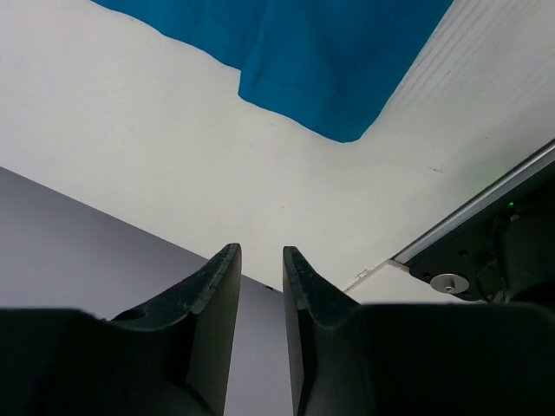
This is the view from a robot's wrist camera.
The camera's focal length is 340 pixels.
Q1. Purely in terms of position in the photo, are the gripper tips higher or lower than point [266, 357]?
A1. higher

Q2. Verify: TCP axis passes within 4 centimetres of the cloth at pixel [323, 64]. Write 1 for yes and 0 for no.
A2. 0

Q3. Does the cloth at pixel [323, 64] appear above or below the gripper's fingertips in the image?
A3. above

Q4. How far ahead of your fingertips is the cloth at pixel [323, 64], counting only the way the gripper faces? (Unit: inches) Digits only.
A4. 3.5

